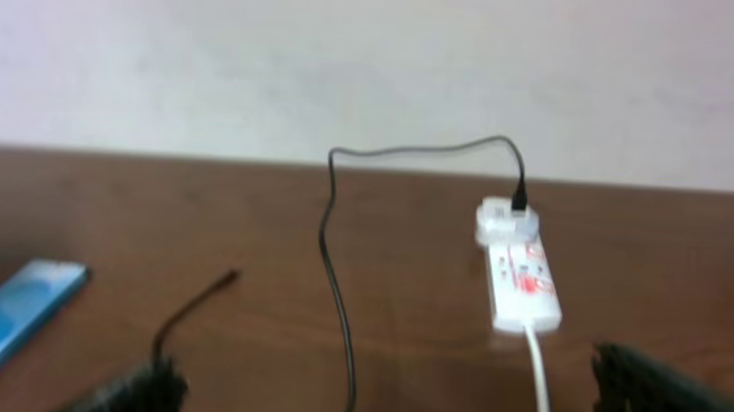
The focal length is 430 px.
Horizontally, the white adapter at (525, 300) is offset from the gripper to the right.
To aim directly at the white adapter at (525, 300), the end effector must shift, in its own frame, down.
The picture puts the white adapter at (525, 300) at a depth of 415 mm.
